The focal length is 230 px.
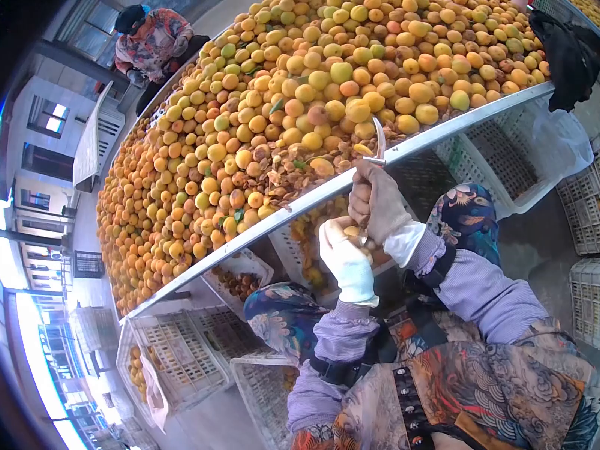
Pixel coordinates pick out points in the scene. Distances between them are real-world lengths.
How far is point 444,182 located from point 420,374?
0.67m

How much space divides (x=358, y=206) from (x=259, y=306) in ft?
0.88

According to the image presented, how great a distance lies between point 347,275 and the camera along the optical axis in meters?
0.31

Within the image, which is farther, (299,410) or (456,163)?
(456,163)

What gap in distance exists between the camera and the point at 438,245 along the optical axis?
0.879ft

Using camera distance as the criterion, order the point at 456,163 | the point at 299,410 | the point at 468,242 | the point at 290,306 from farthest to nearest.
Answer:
1. the point at 456,163
2. the point at 290,306
3. the point at 468,242
4. the point at 299,410

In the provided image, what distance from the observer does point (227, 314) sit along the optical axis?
965mm

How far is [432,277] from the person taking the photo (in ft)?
0.91

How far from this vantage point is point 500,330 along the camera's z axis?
17.7cm

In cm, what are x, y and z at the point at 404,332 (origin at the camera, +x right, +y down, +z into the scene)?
(17.4, 18.6, 33.4)

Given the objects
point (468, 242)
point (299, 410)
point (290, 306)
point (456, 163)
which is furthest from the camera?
point (456, 163)

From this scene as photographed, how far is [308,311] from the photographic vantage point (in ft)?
1.44

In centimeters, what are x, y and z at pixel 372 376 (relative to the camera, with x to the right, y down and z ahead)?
(8.8, 19.8, 24.2)

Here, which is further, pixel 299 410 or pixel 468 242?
pixel 468 242

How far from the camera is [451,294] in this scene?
0.25 metres

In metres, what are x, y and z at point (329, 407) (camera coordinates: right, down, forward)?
(0.031, 0.260, 0.251)

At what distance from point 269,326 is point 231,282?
2.196 feet

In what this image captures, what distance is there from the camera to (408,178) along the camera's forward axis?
0.78m

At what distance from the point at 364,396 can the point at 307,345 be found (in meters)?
0.21

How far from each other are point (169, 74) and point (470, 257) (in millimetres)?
1702

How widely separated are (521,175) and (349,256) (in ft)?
2.77

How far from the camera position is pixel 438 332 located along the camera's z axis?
280mm

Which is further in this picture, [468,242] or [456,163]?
[456,163]
